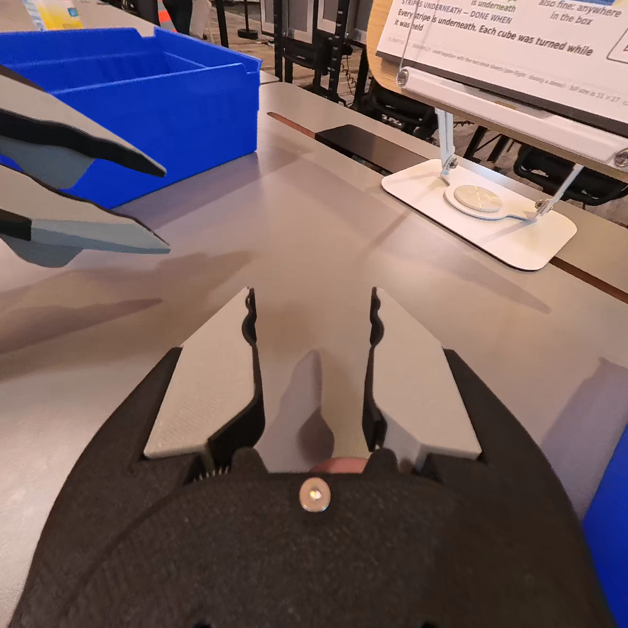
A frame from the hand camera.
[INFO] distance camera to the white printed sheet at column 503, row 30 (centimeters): 20.5
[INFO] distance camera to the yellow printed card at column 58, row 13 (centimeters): 52.5
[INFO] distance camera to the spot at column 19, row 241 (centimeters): 14.3
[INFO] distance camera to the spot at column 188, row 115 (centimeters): 29.1
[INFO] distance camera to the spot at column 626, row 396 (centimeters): 20.5
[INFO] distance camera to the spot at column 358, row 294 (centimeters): 24.5
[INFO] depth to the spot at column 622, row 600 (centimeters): 10.1
